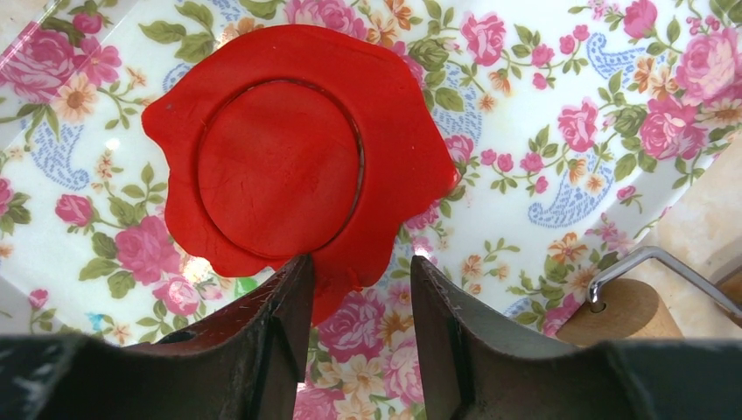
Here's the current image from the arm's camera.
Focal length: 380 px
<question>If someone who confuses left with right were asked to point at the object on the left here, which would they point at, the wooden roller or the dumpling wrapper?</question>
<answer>the wooden roller</answer>
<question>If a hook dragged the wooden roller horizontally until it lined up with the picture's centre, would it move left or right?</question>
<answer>left</answer>
